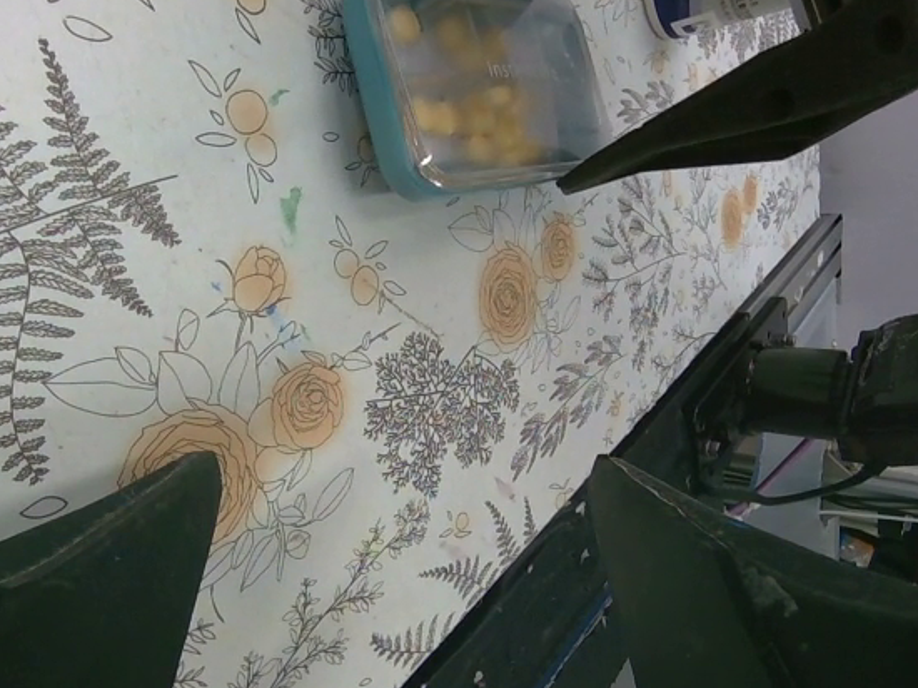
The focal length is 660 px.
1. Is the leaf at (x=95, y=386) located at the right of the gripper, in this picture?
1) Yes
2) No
2)
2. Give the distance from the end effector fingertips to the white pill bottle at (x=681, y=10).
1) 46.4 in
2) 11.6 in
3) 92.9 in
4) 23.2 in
2)
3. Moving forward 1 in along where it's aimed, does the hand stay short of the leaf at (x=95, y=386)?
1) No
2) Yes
1)
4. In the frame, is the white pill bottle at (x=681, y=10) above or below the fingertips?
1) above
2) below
1)
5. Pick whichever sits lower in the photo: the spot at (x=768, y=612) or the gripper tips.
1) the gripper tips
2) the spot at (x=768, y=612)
2)
